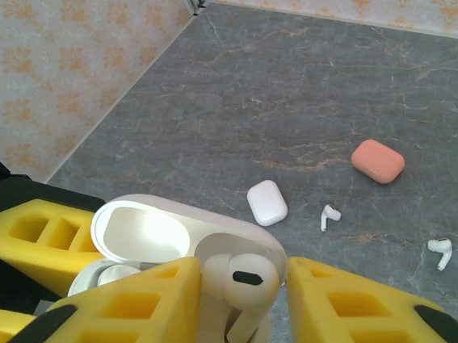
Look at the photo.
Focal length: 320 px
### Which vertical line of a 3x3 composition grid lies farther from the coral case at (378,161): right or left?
Left.

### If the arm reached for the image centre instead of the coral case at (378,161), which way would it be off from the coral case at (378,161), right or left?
Left.

